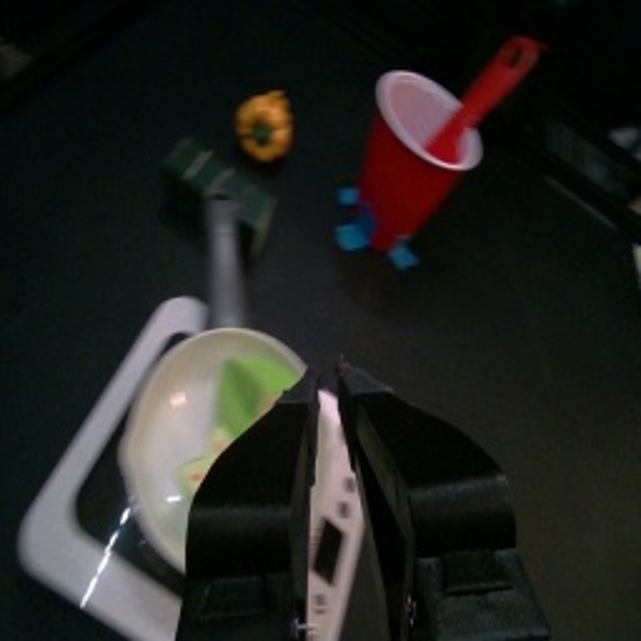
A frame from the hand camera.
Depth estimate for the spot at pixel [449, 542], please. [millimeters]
71
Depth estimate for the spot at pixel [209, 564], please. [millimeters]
69
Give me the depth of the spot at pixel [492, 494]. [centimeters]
7.2
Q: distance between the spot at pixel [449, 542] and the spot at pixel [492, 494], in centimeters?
1.0
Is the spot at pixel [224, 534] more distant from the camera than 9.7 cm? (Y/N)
N
